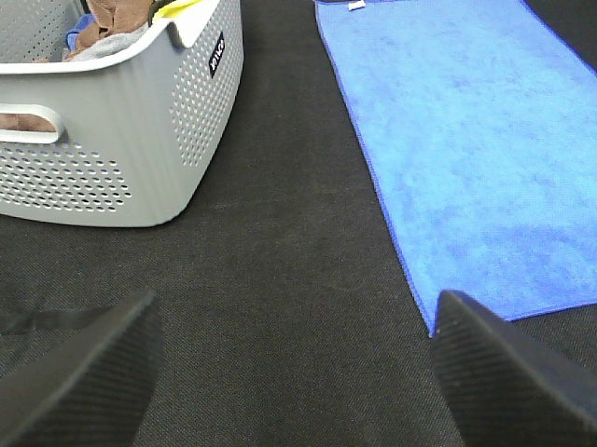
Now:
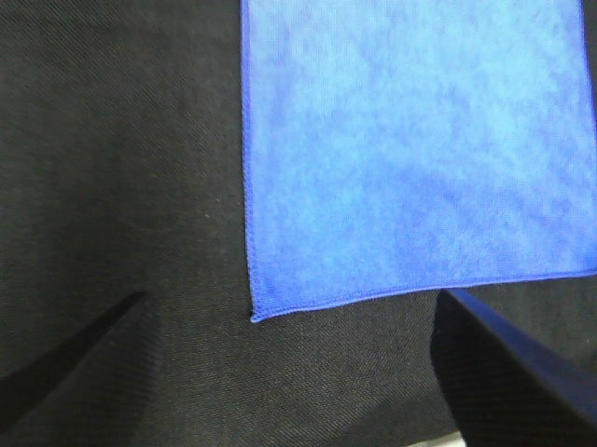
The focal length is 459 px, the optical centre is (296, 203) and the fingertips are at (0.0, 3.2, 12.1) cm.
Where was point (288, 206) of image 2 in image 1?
[433, 265]
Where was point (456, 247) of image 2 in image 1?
[591, 273]
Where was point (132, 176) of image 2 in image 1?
[330, 262]
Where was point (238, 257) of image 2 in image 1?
[407, 299]
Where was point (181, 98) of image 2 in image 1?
[348, 220]
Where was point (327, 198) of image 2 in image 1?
[461, 256]
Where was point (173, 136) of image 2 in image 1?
[348, 239]
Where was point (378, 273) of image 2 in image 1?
[524, 300]
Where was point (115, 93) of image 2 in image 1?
[312, 224]
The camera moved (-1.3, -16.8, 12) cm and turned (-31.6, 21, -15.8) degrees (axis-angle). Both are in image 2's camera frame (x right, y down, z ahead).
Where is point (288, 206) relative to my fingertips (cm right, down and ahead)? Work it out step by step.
Match in image 1: (433, 265)
Lens distortion: small
With the camera's turn undone = (433, 265) rotated by (31.6, -21, 15.8) degrees = (276, 16)
Parallax in y = 16 - 206 = -190 px
Pixels from centre = 16 - 203 = -187 px
Depth = (focal length × move down - pixels from centre × move ahead) / parallax = (459 × (-16.8) - (-187) × 12) / (-190) = (-7711.2 - (-2244)) / (-190) = -5467.2 / (-190) = 28.8 cm
Right of the camera = (x - centre x) × depth / focal length = (288 - 296) × 28.8 / 459 = -0.5 cm
Down from the camera = (y - centre y) × depth / focal length = (206 - 203) × 28.8 / 459 = 0.2 cm
Offset = (right, down, depth) - fingertips = (-0.5, 0.2, 28.8) - (0.0, 3.2, 12.1) = (-0.5, -3.0, 16.7) cm
Between the fingers? no
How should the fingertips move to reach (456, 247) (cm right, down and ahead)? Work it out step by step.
Match in image 1: (591, 273)
Lens distortion: small
With the camera's turn undone = (591, 273) rotated by (31.6, -21, 15.8) degrees = (403, 68)
Parallax in y = 68 - 247 = -179 px
Pixels from centre = 68 - 203 = -135 px
Depth = (focal length × move down - pixels from centre × move ahead) / parallax = (459 × (-16.8) - (-135) × 12) / (-179) = (-7711.2 - (-1620)) / (-179) = -6091.2 / (-179) = 34.0 cm
Right of the camera ≈ 11.7 cm
Down from the camera ≈ 3.2 cm
Offset = (right, down, depth) - fingertips = (11.7, 3.2, 34.0) - (0.0, 3.2, 12.1) = (11.7, 0.0, 21.9) cm
Between the fingers? no
